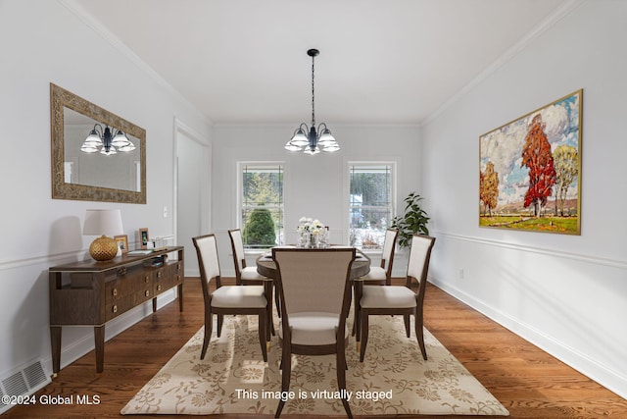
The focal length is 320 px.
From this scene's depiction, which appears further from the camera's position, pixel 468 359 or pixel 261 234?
pixel 261 234

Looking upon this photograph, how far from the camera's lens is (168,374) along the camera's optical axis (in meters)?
2.33

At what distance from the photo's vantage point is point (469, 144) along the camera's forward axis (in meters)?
4.12

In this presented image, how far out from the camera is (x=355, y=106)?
4.86m

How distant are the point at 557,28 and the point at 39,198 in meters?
4.25

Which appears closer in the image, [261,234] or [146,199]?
[146,199]

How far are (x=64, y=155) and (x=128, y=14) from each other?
1271 mm

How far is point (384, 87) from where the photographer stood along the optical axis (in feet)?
13.6

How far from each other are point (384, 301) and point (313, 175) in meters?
3.60

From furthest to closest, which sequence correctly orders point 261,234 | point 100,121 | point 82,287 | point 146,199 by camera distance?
point 261,234 > point 146,199 > point 100,121 > point 82,287

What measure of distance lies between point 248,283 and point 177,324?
863 mm

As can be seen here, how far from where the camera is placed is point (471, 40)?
3002mm

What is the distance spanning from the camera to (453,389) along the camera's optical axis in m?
2.14

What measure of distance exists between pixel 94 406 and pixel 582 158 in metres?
3.79

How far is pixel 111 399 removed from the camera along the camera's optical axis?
6.67 ft

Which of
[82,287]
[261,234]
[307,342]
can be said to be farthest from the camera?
[261,234]

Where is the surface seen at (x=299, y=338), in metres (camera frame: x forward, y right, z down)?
(1.89, -0.08, 0.77)

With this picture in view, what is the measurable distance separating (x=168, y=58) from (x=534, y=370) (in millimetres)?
4390

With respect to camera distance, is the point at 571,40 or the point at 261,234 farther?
the point at 261,234

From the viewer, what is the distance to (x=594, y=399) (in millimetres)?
2041

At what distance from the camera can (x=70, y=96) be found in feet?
8.23

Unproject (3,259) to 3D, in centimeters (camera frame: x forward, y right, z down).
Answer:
(199, -195, 31)

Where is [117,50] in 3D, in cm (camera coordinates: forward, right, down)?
(308, -191, -154)
